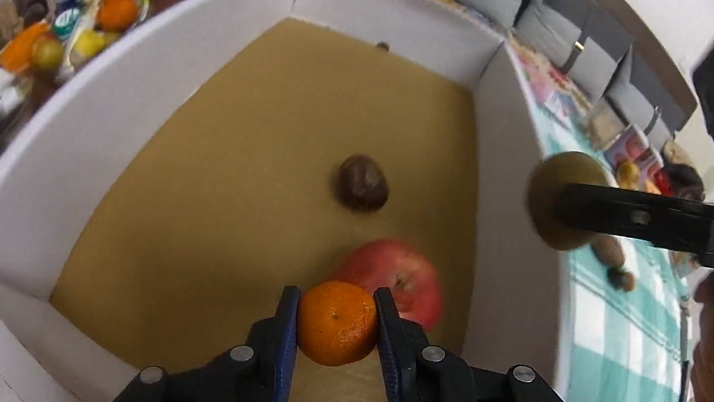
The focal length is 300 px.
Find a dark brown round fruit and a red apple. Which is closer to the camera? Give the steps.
Dark brown round fruit: at (363, 185), depth ≈ 21.9 cm
Red apple: at (398, 273), depth ≈ 15.8 cm
Comparison: 15.8 < 21.9
Closer to the camera: red apple
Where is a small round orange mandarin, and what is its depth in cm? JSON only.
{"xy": [336, 323], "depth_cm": 9.6}
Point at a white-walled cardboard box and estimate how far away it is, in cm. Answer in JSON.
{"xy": [221, 38], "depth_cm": 24.5}
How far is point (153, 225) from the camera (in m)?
0.19
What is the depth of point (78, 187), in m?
0.15
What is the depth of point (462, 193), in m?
0.28
